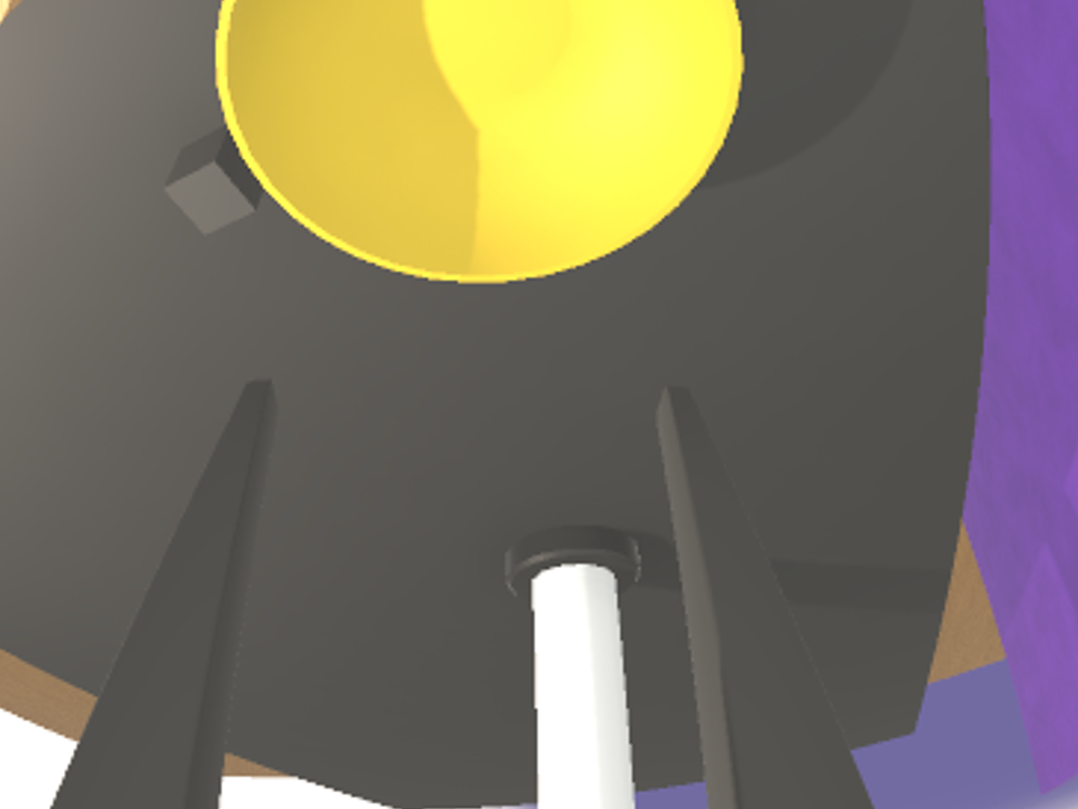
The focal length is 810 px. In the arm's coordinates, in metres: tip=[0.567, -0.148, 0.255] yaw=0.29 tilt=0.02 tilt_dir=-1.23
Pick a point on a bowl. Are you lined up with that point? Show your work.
Bowl: pixel (479, 54)
Going straight down, the gripper lands at: (473, 7)
Error right in the picture ≈ 0.002 m
Error up in the picture ≈ -0.017 m
Picture right, in the arm's axes = (cos(yaw), sin(yaw)) = (cos(0.29), sin(0.29)) = (0.958, 0.286)
Picture up, in the arm's axes = (-sin(yaw), cos(yaw)) = (-0.286, 0.958)
Move = error right × picture right + error up × picture up = 0.002 × (0.958, 0.286) + (-0.017) × (-0.286, 0.958) = (0.007, -0.016) m
Goal = tip + move = (0.567, -0.148) + (0.007, -0.016) = (0.574, -0.164) m
Length of the move = √(0.007² + (-0.016)²) = 0.017 m
Lined up (within 0.02 m)? 0.017 < 0.02, so yes
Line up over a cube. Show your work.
Cube: pixel (214, 181)
Going straight down, the gripper lands at: (473, 7)
Error right in the picture ≈ -0.091 m
Error up in the picture ≈ -0.055 m
Picture right, in the arm's axes = (cos(yaw), sin(yaw)) = (cos(0.29), sin(0.29)) = (0.958, 0.286)
Picture up, in the arm's axes = (-sin(yaw), cos(yaw)) = (-0.286, 0.958)
Move = error right × picture right + error up × picture up = -0.091 × (0.958, 0.286) + (-0.055) × (-0.286, 0.958) = (-0.071, -0.079) m
Goal = tip + move = (0.567, -0.148) + (-0.071, -0.079) = (0.496, -0.227) m
Length of the move = √((-0.071)² + (-0.079)²) = 0.106 m
Lined up before moving (within 0.02 m)? 0.106 ≥ 0.02, so no
